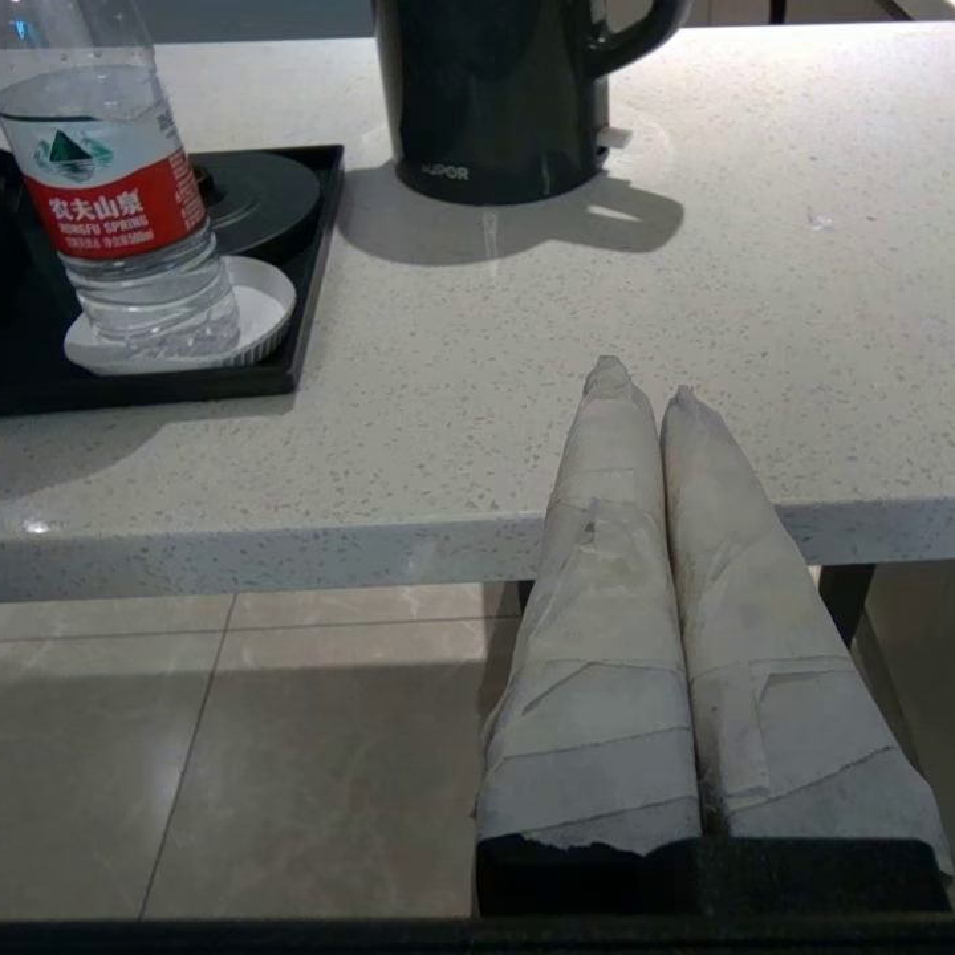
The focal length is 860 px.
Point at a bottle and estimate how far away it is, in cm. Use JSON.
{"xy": [64, 55], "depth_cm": 30.4}
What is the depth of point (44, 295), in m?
0.444
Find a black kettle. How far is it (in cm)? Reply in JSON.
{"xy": [494, 64], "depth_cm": 46.8}
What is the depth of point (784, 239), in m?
0.492
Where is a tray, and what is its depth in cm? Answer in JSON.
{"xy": [23, 380], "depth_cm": 39.6}
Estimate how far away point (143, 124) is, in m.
0.329
